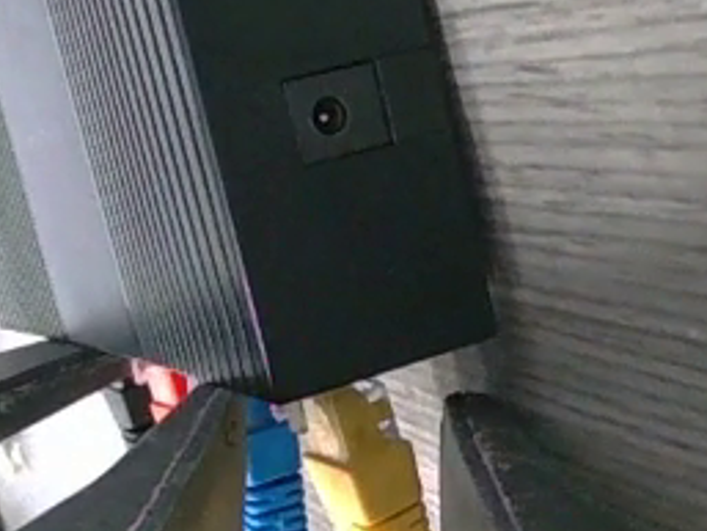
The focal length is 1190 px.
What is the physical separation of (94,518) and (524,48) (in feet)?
0.198

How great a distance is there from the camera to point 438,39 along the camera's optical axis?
12.9cm

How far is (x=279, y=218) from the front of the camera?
120mm

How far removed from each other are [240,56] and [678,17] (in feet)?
0.139

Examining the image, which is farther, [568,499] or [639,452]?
[639,452]

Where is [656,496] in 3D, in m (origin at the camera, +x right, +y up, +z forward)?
(0.031, -0.024, 0.123)

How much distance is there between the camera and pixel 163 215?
0.443 feet

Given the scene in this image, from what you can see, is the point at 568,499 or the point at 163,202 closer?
the point at 568,499

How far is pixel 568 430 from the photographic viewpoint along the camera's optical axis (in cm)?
13.4

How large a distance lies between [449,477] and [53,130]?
7.3 centimetres

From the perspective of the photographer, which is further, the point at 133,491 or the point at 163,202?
the point at 163,202

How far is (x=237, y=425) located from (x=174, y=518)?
0.133 feet

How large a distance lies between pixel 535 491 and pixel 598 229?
0.028 metres

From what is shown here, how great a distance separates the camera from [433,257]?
0.127m

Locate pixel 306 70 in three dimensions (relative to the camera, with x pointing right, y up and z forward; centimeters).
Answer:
(-0.5, 2.0, 12.0)

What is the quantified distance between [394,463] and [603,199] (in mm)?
52

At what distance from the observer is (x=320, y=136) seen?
12.1 cm

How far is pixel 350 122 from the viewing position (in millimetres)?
122

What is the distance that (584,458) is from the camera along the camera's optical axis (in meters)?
0.132

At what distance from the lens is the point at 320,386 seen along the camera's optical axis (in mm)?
124

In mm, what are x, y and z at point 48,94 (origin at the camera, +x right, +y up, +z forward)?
(-41, 23, 161)
